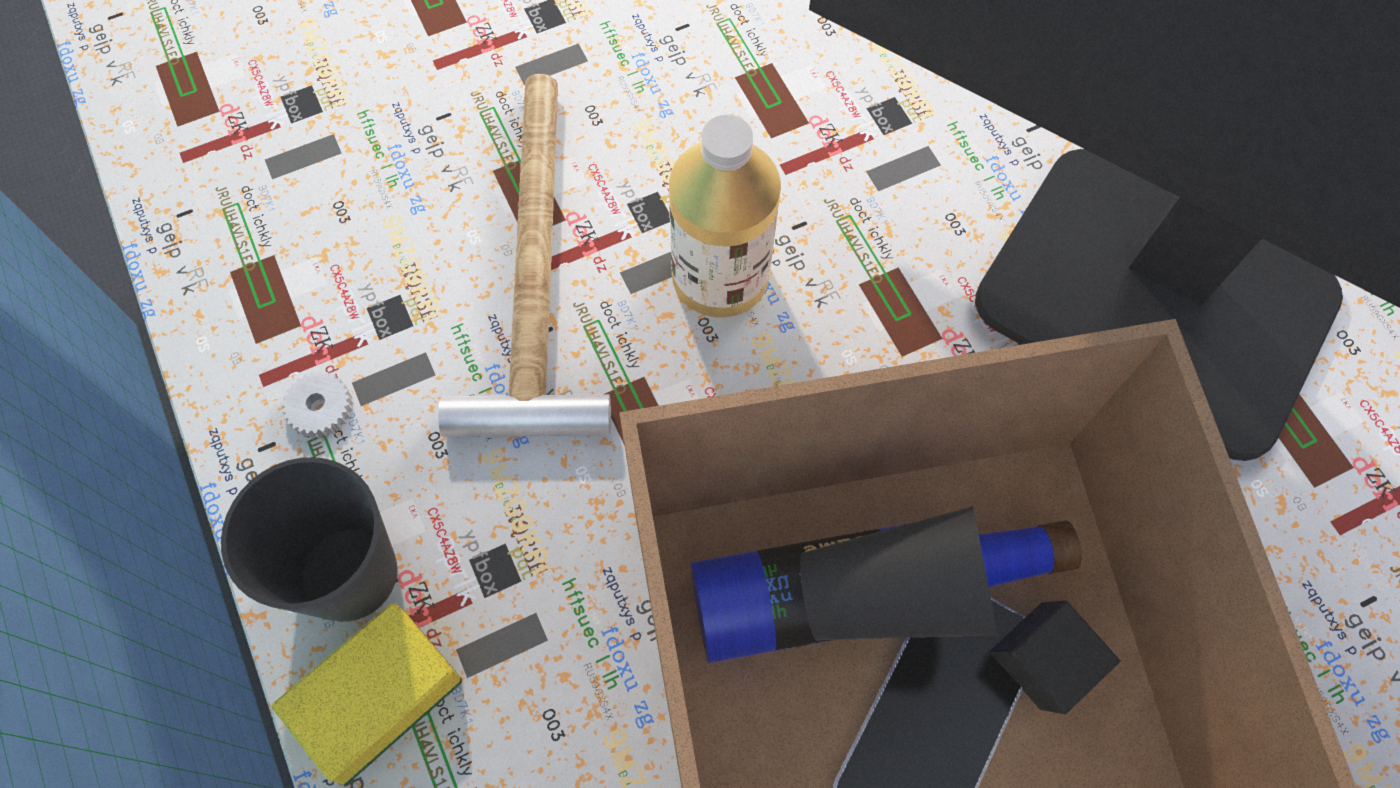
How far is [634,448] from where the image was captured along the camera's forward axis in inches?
22.67

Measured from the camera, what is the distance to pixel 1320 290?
795 mm

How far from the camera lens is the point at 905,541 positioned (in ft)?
1.97

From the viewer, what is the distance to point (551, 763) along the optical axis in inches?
26.72

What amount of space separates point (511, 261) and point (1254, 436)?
51.9 centimetres

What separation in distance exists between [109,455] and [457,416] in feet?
2.90

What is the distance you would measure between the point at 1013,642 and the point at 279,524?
441mm

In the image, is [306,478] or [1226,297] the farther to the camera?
[1226,297]

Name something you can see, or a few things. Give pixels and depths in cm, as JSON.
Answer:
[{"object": "monitor", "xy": [1204, 131], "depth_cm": 65.0}, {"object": "cup", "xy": [309, 541], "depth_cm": 71.6}]

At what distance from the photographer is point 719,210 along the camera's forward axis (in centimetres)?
68.2

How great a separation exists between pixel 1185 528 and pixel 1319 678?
177 mm

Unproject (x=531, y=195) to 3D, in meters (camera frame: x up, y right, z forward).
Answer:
(0.140, -0.119, 0.803)

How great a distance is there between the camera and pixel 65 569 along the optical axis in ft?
3.73

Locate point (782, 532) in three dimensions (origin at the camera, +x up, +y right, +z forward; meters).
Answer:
(-0.089, 0.053, 0.732)

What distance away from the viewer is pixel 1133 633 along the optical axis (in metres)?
0.71

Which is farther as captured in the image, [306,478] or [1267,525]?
[1267,525]

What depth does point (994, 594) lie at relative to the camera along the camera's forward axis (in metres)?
0.72

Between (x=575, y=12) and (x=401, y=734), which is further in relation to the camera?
(x=575, y=12)
